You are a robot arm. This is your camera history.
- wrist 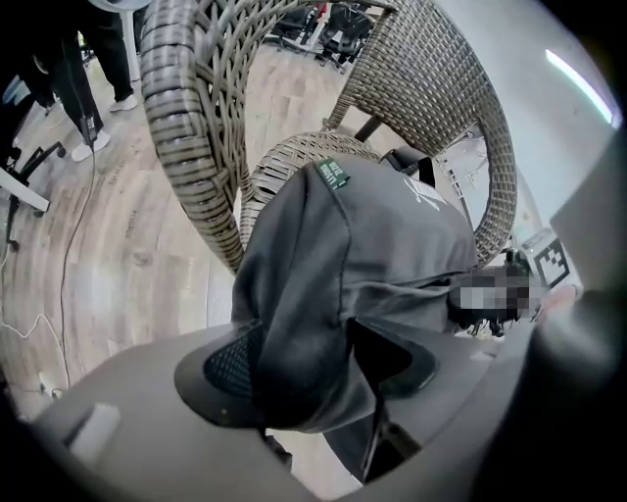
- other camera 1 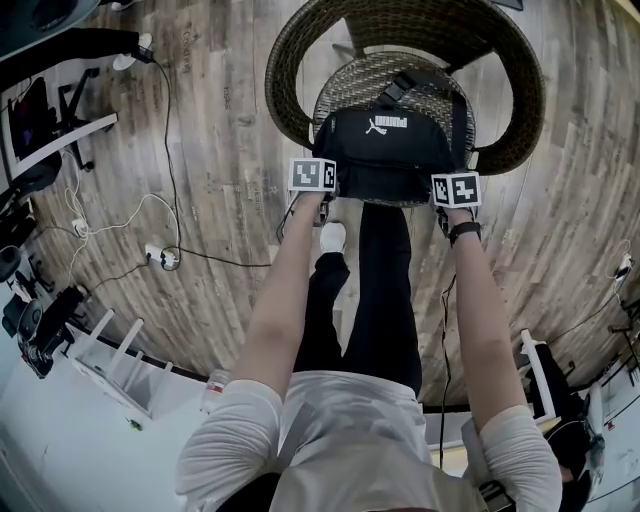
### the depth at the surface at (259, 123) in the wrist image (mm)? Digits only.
611

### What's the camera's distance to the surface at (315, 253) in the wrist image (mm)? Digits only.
95

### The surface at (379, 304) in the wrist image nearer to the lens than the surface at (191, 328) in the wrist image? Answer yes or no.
Yes

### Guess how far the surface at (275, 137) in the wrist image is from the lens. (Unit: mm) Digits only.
629

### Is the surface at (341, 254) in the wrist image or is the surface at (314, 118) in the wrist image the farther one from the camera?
surface at (314, 118) in the wrist image

